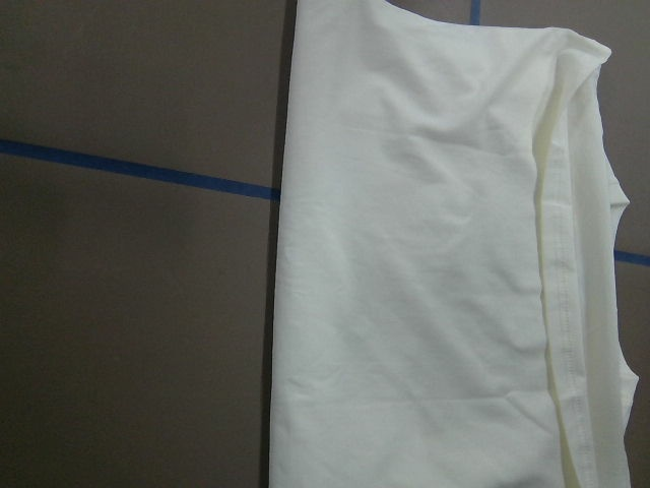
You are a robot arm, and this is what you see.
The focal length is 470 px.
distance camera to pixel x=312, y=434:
34.4 centimeters
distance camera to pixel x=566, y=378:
39.9 centimeters
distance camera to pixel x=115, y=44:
35.7 centimeters
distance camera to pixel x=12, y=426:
30.4 centimeters
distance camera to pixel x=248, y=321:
35.0 centimeters
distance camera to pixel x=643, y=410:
42.5 centimeters
